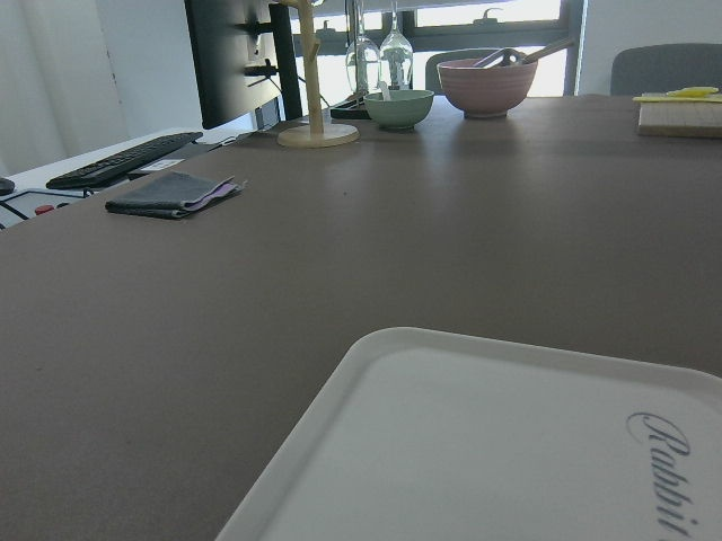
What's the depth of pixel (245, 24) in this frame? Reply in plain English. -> The distance from the camera to pixel (245, 24) is 106.9 cm.
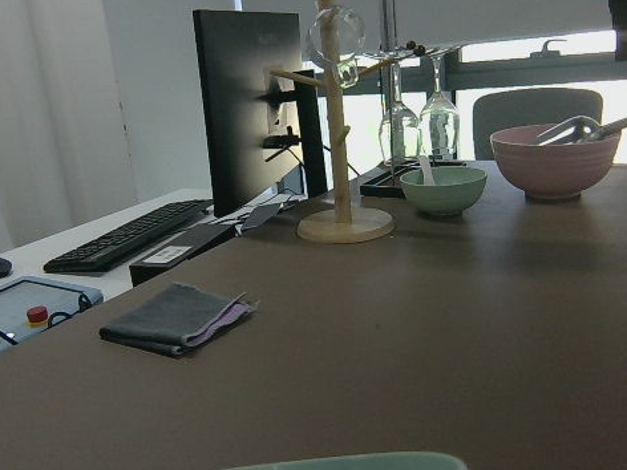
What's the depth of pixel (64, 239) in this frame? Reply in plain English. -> The distance from the camera to pixel (64, 239) is 142.6 cm.
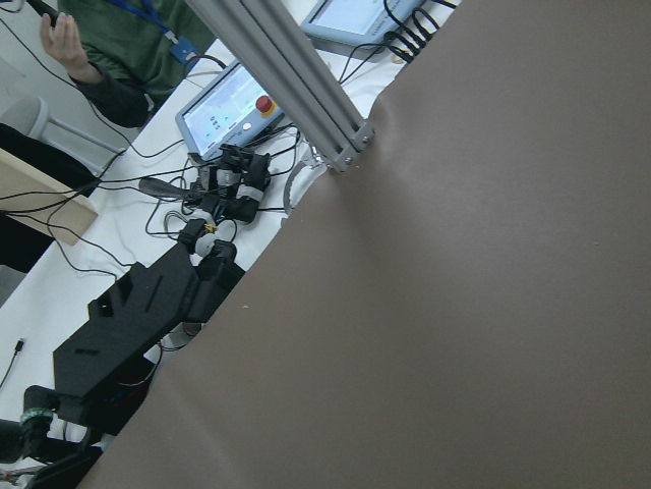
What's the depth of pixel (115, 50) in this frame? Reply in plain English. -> The distance from the camera to pixel (115, 50) is 126.8 cm.
